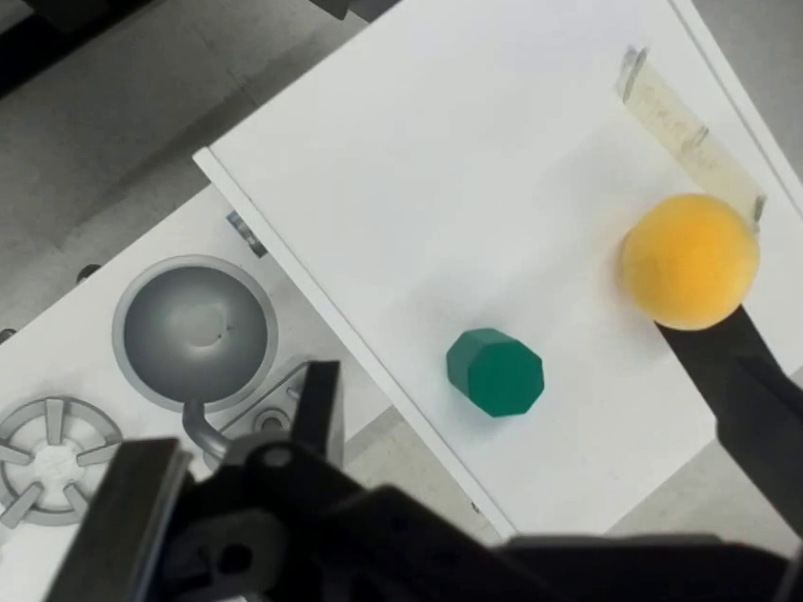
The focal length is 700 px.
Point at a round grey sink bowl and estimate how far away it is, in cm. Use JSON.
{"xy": [162, 341], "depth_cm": 71.7}
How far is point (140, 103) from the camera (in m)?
1.074
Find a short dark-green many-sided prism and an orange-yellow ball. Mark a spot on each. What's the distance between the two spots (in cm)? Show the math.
Short dark-green many-sided prism: pixel (495, 374), depth ≈ 33.3 cm
Orange-yellow ball: pixel (691, 261), depth ≈ 32.4 cm
Difference in the image plane ≈ 10.4 cm
Depth difference = 33.3 - 32.4 = 0.9 cm
Distance = sqrt(difference in the image plane^2 + depth difference^2) = sqrt(10.4^2 + 0.9^2) = 10.4 cm
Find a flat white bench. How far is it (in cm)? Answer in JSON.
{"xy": [410, 137], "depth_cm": 35.2}
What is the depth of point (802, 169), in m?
1.327
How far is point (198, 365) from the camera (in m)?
0.728
